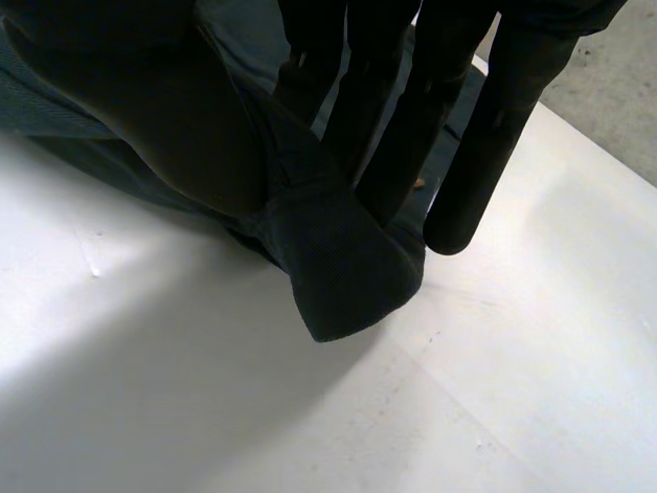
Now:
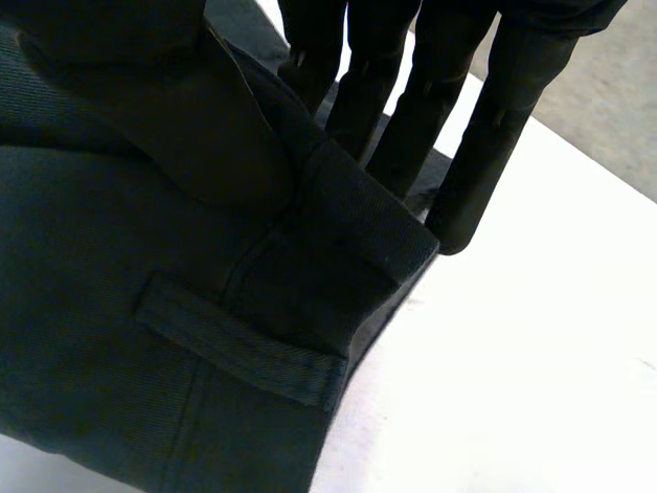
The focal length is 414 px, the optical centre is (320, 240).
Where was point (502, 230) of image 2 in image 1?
[529, 223]
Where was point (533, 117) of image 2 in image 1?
[564, 120]
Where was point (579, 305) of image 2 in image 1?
[615, 311]
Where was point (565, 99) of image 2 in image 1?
[600, 101]
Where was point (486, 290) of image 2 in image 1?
[509, 283]
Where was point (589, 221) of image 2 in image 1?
[625, 226]
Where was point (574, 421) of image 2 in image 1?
[612, 442]
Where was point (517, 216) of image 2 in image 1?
[545, 211]
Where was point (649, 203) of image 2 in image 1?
out of view
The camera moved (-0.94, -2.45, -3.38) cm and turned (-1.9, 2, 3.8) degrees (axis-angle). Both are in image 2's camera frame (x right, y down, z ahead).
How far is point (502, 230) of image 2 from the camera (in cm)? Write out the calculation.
In image 1: (529, 223)
Lens distortion: small
With the camera's turn undone = (529, 223) rotated by (1.9, -2, -3.8) degrees = (510, 196)
Shift in y = 196 - 230 = -34 px
Pixels from centre = 196 - 240 = -44 px
Depth = (focal length * move down - pixels from centre * move ahead) / shift = (414 * (-2.45) - (-44) * (-3.38)) / (-34) = (-1014.3 - 148.72) / (-34) = -1163.02 / (-34) = 34.2 cm
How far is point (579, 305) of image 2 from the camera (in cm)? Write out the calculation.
In image 1: (615, 311)
Lens distortion: small
With the camera's turn undone = (615, 311) rotated by (1.9, -2, -3.8) degrees = (596, 277)
Shift in y = 277 - 305 = -28 px
Pixels from centre = 277 - 240 = 37 px
Depth = (focal length * move down - pixels from centre * move ahead) / shift = (414 * (-2.45) - 37 * (-3.38)) / (-28) = (-1014.3 - (-125.06)) / (-28) = -889.24 / (-28) = 31.8 cm
